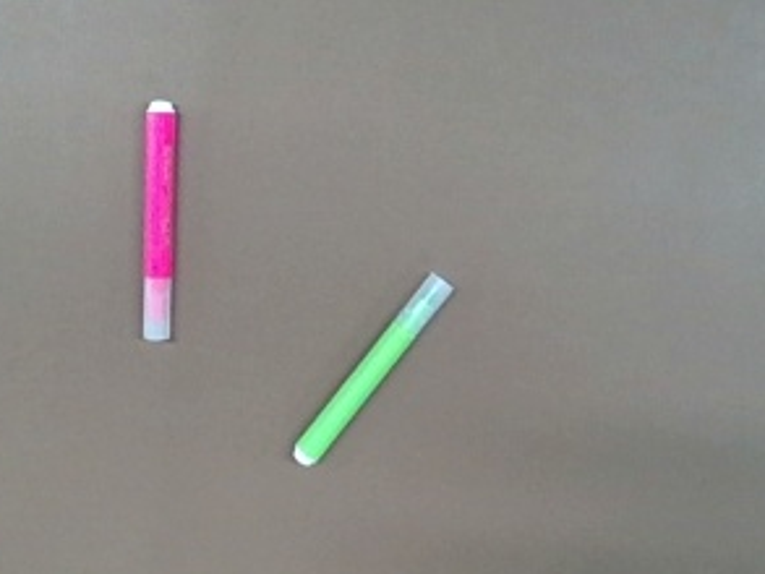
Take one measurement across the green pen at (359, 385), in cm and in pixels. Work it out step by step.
Real span ≈ 13.3 cm
Opposite edges: (298, 462), (443, 281)
Span in pixels = √((443 − 298)² + (462 − 281)²) = 232 px
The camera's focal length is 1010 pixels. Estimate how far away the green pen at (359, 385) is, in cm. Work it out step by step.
Distance from the camera = focal length × real span / span in pixels = 1010 × 13.3 / 232 = 57.9 cm
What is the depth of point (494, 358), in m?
0.578
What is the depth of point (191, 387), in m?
0.588
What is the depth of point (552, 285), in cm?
56.9
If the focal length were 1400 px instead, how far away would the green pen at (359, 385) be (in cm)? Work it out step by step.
Distance from the camera = focal length × real span / span in pixels = 1400 × 13.3 / 232 = 80.3 cm
